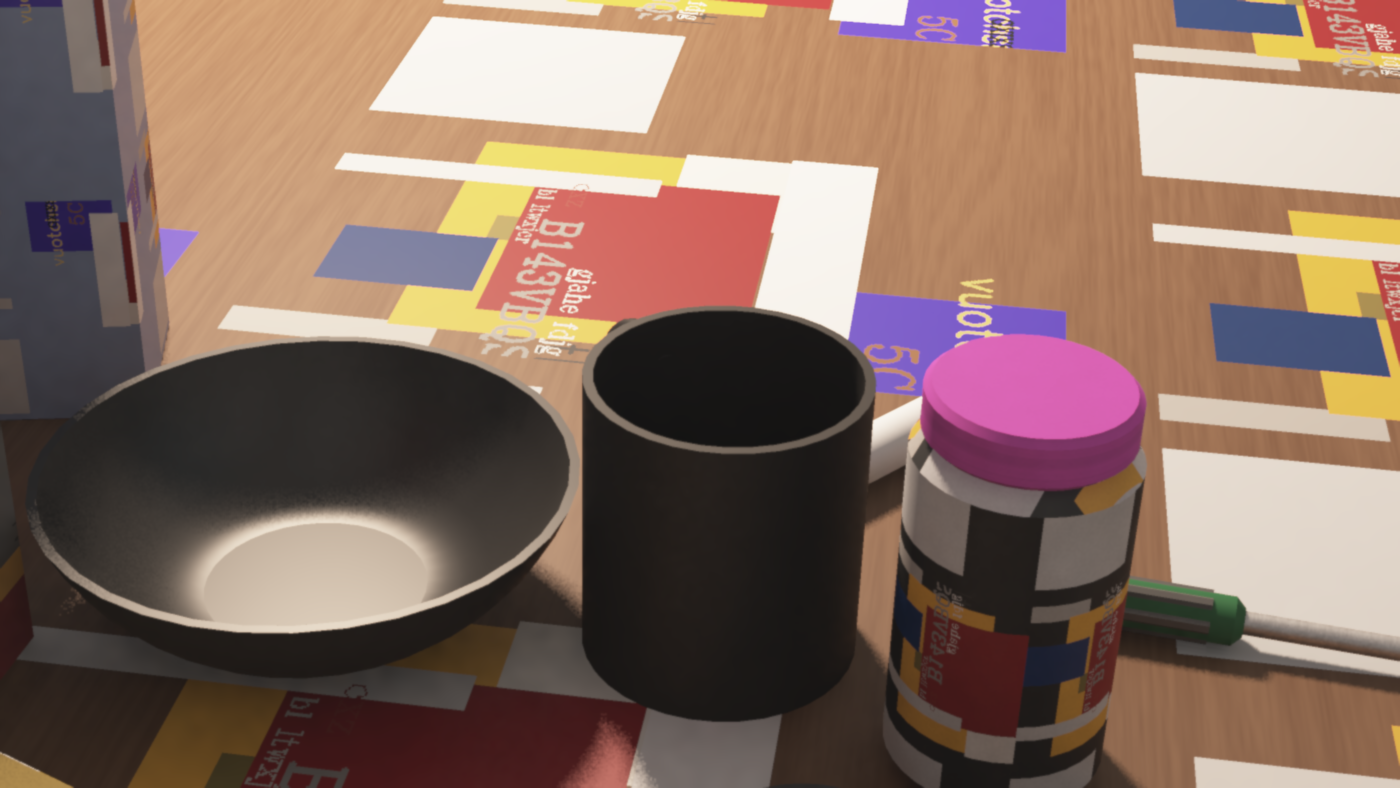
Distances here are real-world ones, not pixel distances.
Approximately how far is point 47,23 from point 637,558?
0.841 ft

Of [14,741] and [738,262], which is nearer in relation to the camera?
[14,741]

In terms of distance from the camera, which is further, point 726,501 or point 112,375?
point 112,375

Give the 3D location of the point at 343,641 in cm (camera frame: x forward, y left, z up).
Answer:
(58.6, 9.5, -6.6)

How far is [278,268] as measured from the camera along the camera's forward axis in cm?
85.3

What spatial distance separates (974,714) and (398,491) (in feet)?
0.72

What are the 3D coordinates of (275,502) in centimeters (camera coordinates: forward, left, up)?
(70.1, 13.5, -3.5)

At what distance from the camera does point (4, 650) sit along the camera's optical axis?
62.9 centimetres

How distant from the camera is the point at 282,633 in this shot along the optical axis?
57.8 centimetres

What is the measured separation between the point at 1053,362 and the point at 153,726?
10.57 inches

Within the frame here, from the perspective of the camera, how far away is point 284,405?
2.334 feet

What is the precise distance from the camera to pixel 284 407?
711mm

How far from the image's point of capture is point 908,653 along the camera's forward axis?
1.905 feet

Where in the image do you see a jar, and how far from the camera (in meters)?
[1013,564], 0.546 meters

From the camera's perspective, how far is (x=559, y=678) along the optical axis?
638mm

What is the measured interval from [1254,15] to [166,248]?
0.57 m

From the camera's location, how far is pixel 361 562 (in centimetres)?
67.8

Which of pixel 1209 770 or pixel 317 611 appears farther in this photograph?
pixel 317 611
